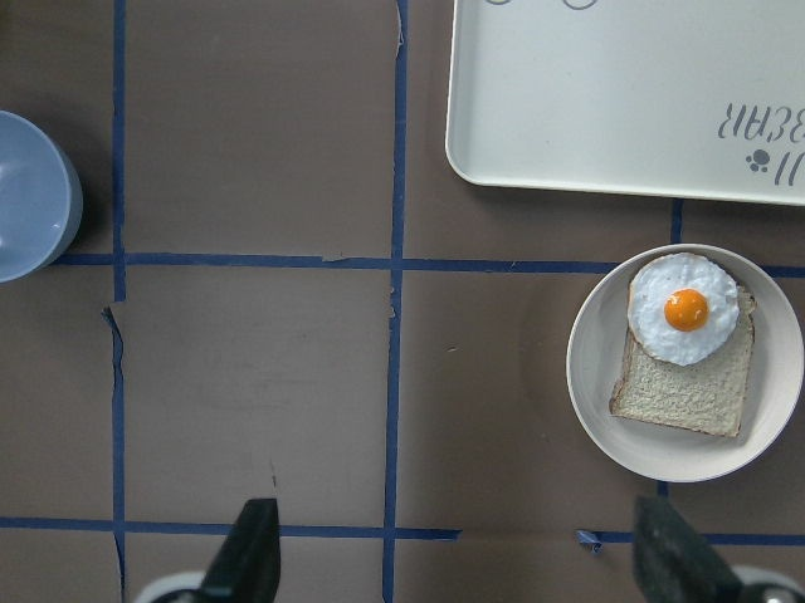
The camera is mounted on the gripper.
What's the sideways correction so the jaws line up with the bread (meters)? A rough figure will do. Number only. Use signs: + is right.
0.24
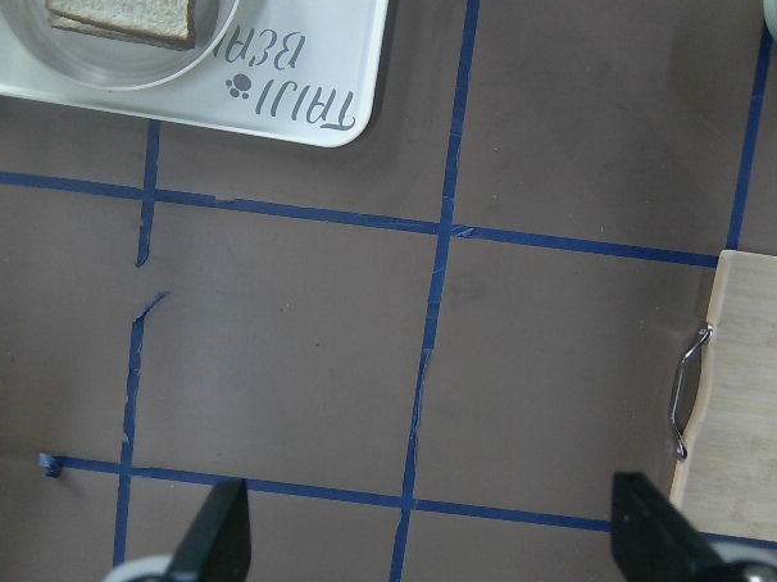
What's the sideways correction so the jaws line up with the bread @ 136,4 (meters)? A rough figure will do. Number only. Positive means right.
-0.19
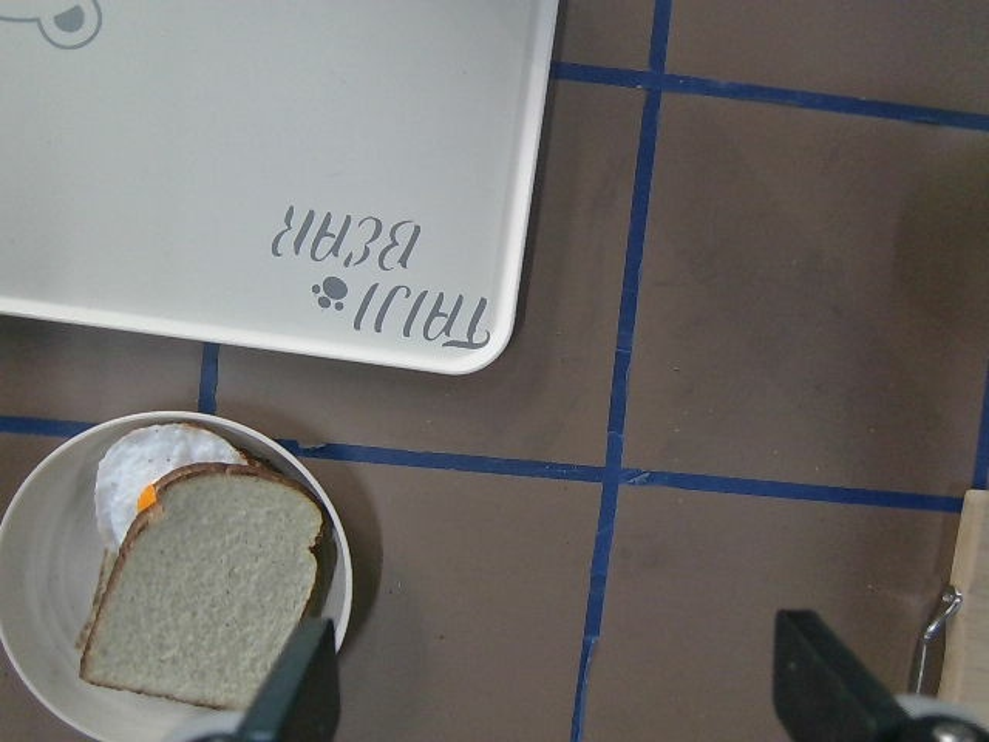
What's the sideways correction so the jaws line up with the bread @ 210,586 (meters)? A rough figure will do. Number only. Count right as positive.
-0.18
